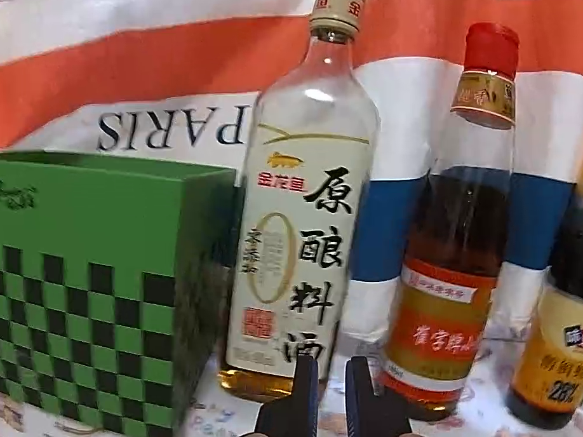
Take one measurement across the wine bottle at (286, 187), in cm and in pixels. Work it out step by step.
Physical span ≈ 6.1 cm
Edge pixels: (243, 179), (359, 202)
Apparent span = √((359 - 243)² + (202 - 179)²) = 118 px
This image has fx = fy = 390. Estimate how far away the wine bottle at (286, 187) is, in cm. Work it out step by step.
Depth = focal length × physical span / apparent span = 390 × 6.1 / 118 = 20.2 cm
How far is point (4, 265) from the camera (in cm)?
14.0
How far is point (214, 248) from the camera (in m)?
0.206
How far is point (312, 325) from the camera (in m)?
0.213
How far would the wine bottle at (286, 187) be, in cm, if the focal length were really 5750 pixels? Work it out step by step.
Depth = focal length × physical span / apparent span = 5750 × 6.1 / 118 = 297.2 cm
